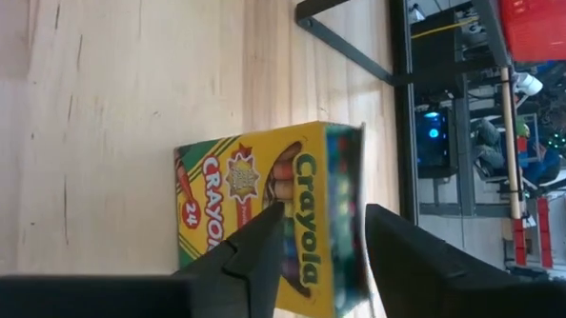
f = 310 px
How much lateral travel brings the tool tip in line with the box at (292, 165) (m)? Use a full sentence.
The left/right gap between the gripper fingers and the box at (292, 165) measures 0.014 m left.

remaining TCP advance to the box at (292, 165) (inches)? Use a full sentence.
Measured along the approach axis, the fingertips are short of the box at (292, 165) by 0.4 in.

